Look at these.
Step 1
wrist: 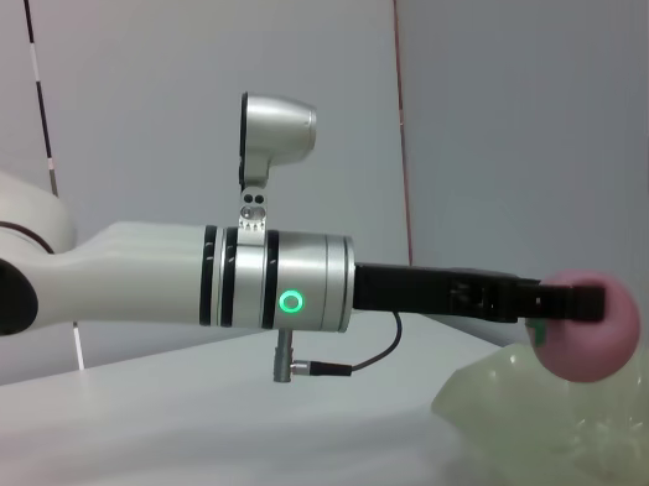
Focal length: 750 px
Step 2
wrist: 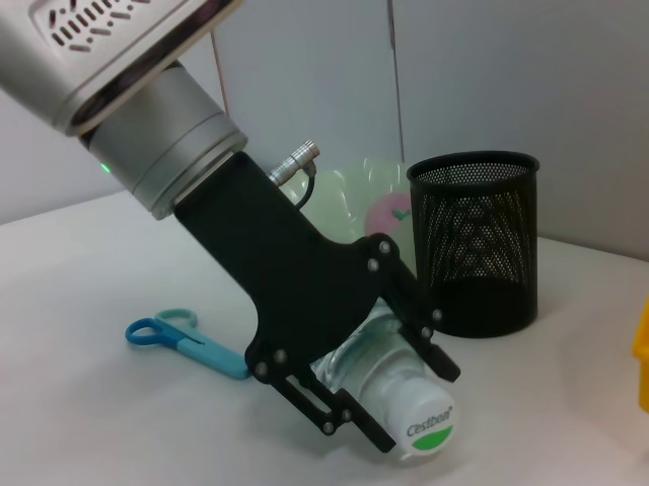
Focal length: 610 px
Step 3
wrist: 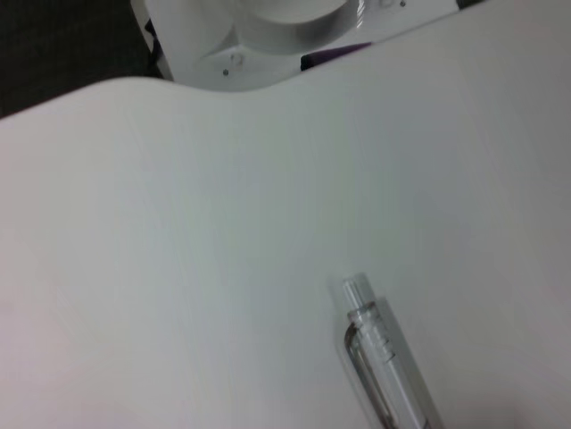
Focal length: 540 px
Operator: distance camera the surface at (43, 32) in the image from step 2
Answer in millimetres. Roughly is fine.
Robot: Roughly 205 mm from the viewpoint.
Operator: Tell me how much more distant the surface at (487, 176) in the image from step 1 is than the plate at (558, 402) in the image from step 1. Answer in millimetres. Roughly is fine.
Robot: Around 215 mm deeper.
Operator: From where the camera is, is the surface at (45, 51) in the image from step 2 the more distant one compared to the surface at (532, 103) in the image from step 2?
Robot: No
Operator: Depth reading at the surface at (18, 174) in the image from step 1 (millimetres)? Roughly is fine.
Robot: That's 763 mm.
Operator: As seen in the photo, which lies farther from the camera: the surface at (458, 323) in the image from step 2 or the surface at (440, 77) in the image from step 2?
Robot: Farther: the surface at (440, 77) in the image from step 2
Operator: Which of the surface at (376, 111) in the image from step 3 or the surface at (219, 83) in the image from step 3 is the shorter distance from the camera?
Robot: It's the surface at (376, 111) in the image from step 3.
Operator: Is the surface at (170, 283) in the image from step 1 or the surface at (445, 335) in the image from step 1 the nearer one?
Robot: The surface at (170, 283) in the image from step 1 is closer.
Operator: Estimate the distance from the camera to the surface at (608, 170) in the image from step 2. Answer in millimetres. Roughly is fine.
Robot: I'd say 474 mm.
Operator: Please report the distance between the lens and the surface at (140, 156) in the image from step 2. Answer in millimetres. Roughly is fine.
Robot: It's about 237 mm away.
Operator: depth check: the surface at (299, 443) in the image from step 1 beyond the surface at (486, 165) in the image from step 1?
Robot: No
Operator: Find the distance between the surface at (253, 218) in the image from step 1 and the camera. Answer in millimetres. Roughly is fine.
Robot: Depth: 407 mm.
